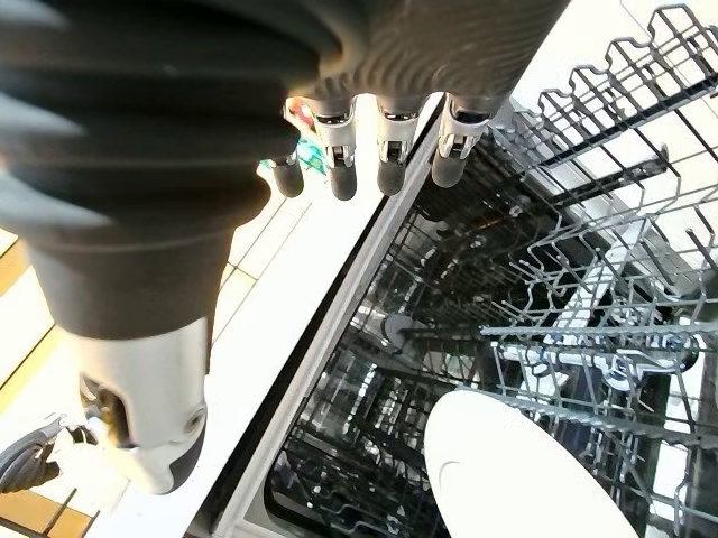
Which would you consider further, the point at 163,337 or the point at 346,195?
the point at 346,195

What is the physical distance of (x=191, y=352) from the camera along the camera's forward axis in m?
0.098

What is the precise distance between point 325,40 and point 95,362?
92mm

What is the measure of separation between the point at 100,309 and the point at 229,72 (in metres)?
0.059

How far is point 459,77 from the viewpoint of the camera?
8.7 centimetres

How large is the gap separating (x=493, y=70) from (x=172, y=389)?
0.401 feet

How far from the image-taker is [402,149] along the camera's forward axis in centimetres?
17.0

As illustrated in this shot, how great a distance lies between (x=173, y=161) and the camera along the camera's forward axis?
2.30 inches

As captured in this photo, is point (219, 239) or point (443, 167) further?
point (443, 167)

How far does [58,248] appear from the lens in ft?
0.209

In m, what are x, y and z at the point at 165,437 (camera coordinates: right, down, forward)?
(-0.067, 0.058, 0.135)

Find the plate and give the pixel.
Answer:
(516,471)

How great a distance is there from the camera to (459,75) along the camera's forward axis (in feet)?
0.284

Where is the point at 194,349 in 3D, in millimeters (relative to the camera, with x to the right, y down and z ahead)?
(-41, 17, 98)

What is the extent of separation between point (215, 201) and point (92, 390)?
7.4 centimetres

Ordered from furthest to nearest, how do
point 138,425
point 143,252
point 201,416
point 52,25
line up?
1. point 201,416
2. point 138,425
3. point 143,252
4. point 52,25

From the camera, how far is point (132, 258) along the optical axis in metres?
0.068

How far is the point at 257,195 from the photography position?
0.075m
